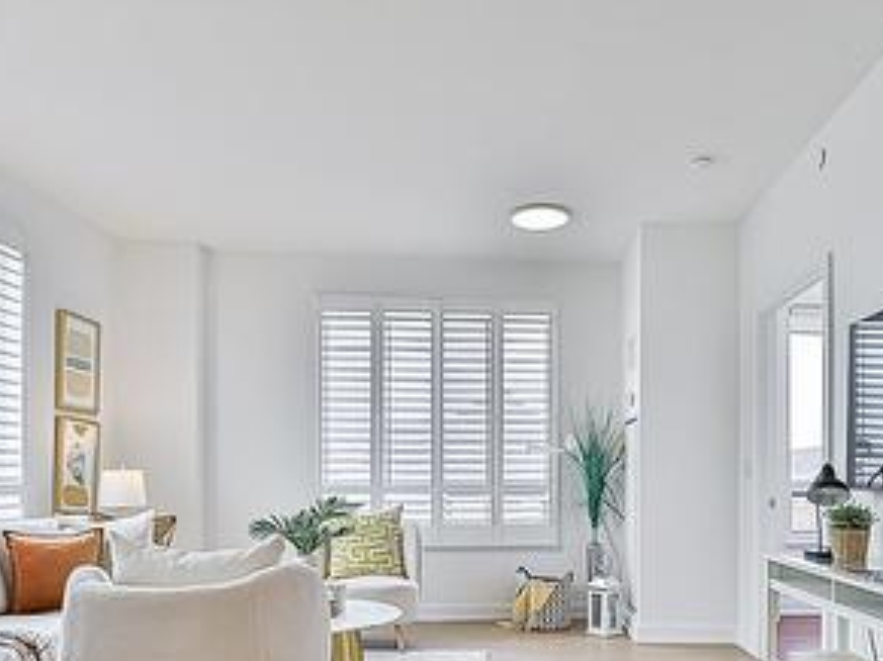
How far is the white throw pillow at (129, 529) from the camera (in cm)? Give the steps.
Edges: (104, 527), (154, 527)
True span ≈ 25.4 cm
Span in the image = 154 - 104 = 50 px
Focal length ≈ 970 px
Depth = focal length × true span / span in the image = 970 × 25.4 / 50 = 492.8 cm
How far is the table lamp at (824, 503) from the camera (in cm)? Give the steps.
Edges: (835, 468), (808, 559)
True span ≈ 35.9 cm
Span in the image = √((835 - 808)² + (559 - 468)²) = 95 px
Depth = focal length × true span / span in the image = 970 × 35.9 / 95 = 366.6 cm
